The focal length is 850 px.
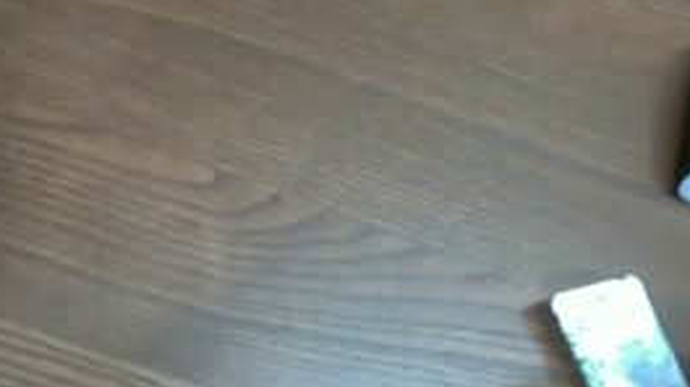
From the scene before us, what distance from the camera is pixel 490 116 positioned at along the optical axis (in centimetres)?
55.0

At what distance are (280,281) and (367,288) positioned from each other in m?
0.051

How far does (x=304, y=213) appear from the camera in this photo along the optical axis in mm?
508

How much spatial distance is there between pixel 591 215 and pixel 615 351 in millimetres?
94

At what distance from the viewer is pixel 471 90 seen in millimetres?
554

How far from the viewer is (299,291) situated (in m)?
0.492

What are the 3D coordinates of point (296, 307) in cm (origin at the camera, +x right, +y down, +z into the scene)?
(-2.7, 6.6, 48.9)

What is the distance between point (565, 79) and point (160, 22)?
263mm

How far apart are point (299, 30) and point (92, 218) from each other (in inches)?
6.86

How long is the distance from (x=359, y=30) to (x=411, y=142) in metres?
0.081

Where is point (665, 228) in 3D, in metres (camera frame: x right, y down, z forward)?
(0.208, 0.023, 0.545)

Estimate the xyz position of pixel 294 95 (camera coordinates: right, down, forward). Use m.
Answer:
(-0.031, -0.059, 0.532)

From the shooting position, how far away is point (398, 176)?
52.6 centimetres

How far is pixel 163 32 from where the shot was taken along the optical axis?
1.745ft

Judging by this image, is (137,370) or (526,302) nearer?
(137,370)

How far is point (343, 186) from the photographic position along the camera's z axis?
518 millimetres

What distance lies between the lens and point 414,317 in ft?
1.633

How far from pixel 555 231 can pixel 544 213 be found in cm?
1.3

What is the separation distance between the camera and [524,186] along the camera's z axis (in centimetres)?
53.8
